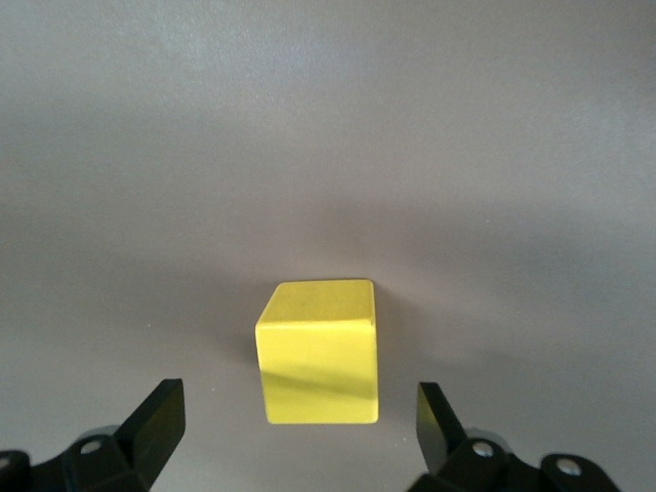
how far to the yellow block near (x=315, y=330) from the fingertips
2.7 centimeters in a straight line.
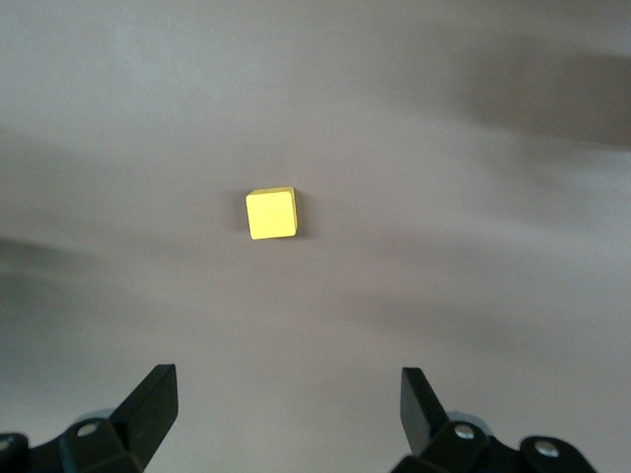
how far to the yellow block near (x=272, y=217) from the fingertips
26.9 centimeters in a straight line.
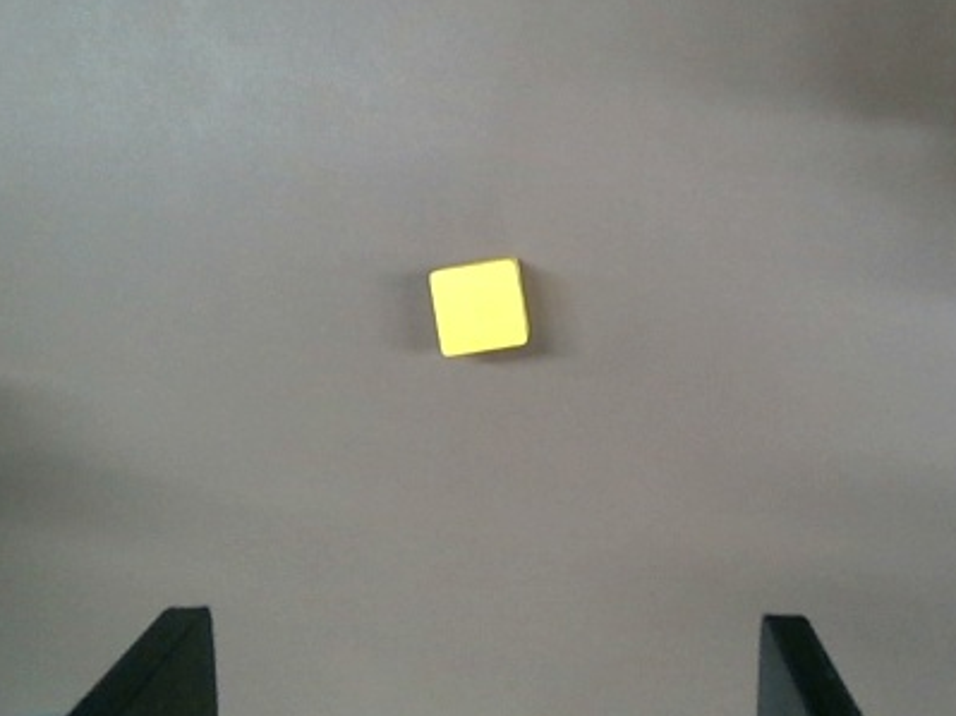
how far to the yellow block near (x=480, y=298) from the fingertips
37.0 centimeters in a straight line.
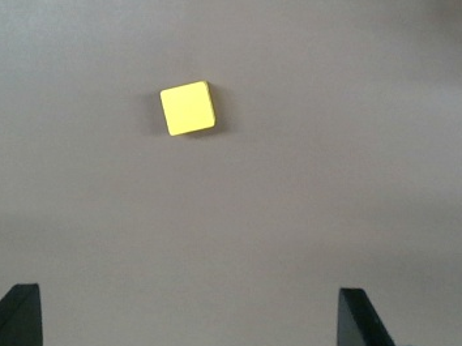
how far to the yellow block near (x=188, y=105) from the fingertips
38.3 centimeters in a straight line.
